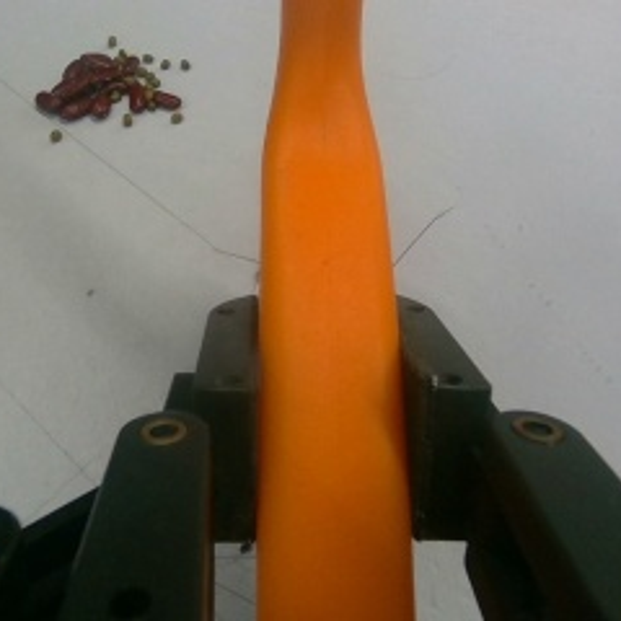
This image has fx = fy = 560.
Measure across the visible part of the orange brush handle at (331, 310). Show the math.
True size ≈ 2.1 cm
Edge pixels: (262, 310), (394, 310)
Size in the image = 394 − 262 = 132 px
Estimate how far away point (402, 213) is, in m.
0.239
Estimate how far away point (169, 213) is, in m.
0.234
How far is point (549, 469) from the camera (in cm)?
6.3
